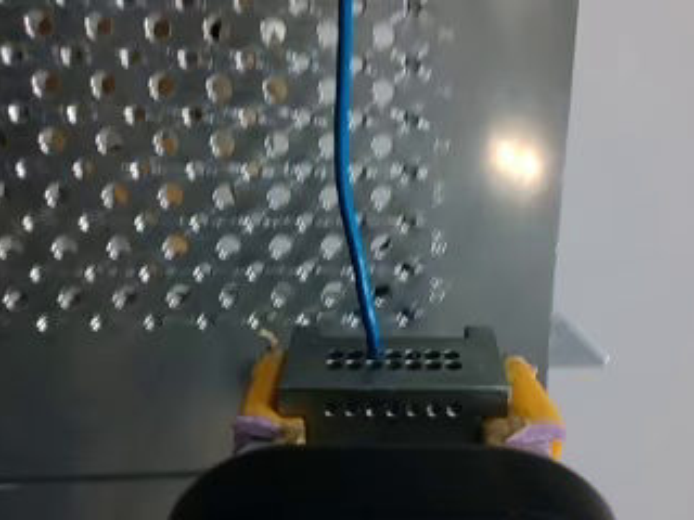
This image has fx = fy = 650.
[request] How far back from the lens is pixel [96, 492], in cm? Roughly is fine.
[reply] Around 28 centimetres
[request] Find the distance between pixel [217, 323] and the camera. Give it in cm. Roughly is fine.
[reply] Around 26 centimetres
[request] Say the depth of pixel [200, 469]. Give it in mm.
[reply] Around 276 millimetres
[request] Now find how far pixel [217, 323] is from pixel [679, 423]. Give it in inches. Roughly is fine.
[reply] Around 9 inches
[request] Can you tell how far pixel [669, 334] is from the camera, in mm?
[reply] Around 284 millimetres
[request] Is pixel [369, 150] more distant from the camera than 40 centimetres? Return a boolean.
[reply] False
